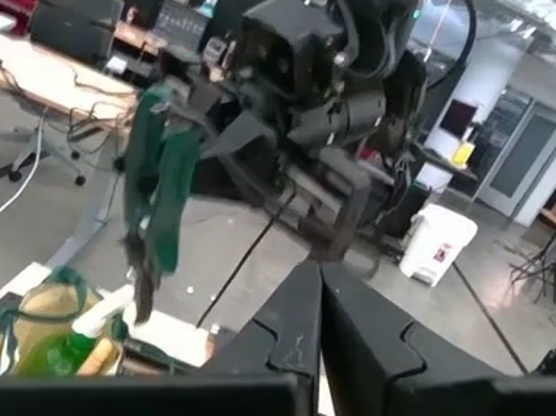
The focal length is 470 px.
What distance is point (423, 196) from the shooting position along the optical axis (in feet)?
13.063

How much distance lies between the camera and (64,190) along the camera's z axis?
2799mm

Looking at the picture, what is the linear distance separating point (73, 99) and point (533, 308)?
14.835 feet

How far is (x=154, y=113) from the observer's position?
9.15 inches

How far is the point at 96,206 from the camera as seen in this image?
2334 millimetres

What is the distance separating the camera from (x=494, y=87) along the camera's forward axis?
5.146 metres

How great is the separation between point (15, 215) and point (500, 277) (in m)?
4.630

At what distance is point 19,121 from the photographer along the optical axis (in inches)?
131.92

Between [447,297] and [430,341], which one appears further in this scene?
[447,297]

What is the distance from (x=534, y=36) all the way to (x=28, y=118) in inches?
198.98

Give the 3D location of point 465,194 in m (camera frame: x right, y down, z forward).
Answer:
(2.240, -0.158, 5.608)

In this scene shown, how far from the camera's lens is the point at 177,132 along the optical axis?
23.9 cm

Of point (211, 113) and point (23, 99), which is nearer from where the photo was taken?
point (211, 113)

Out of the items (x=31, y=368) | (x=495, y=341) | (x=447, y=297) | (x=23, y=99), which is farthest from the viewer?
(x=447, y=297)

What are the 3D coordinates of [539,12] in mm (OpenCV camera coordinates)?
(2613, -1961, 4645)

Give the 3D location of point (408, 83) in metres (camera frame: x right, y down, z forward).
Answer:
(0.104, -0.099, 0.372)

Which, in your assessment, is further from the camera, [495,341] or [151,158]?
[495,341]

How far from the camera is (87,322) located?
20.49 inches

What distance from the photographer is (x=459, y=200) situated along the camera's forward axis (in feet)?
18.122

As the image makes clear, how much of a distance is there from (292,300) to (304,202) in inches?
8.06

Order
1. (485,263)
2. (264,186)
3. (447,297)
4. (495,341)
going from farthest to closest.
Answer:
1. (485,263)
2. (447,297)
3. (495,341)
4. (264,186)

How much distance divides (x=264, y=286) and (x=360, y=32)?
267.8cm

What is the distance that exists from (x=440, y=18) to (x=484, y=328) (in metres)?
3.065
